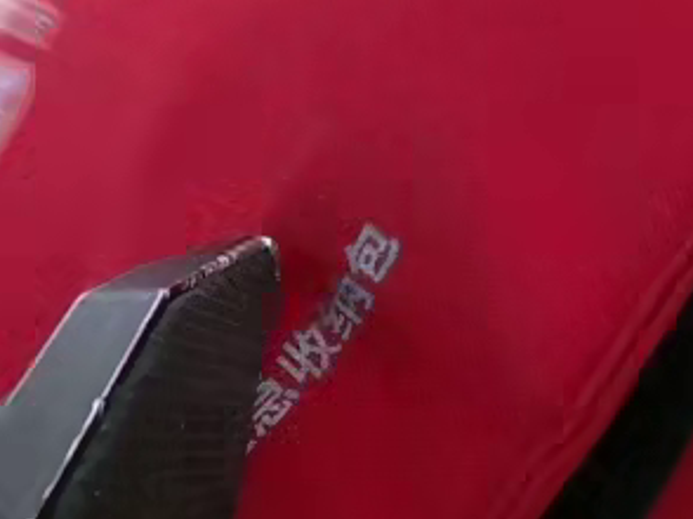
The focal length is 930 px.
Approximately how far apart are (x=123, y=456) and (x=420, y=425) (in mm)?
32

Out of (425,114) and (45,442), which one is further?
(425,114)

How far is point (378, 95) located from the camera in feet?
0.339

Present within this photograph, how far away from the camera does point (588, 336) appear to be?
8.2 centimetres

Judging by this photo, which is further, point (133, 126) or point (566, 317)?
point (133, 126)

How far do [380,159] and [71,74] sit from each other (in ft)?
0.197

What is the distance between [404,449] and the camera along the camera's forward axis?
9.0 centimetres

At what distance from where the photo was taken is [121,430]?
6.7 cm

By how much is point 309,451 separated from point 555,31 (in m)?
0.050

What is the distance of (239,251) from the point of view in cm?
9.4

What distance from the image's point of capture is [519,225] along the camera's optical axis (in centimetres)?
8.9

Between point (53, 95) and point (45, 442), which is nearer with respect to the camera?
point (45, 442)

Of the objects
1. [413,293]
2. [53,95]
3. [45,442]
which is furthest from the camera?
[53,95]

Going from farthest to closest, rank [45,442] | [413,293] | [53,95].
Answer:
1. [53,95]
2. [413,293]
3. [45,442]

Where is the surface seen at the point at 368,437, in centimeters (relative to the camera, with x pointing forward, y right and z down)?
(9.2, 0.2, 1.8)

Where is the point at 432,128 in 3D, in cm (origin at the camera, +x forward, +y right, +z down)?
(9.8, 0.9, -1.4)

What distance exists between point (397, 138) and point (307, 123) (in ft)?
0.043

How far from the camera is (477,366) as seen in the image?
88 mm

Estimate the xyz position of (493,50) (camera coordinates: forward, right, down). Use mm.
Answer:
(96, 16, -23)

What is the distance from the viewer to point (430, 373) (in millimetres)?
91

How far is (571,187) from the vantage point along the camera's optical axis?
8.8 centimetres

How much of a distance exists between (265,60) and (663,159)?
0.053m
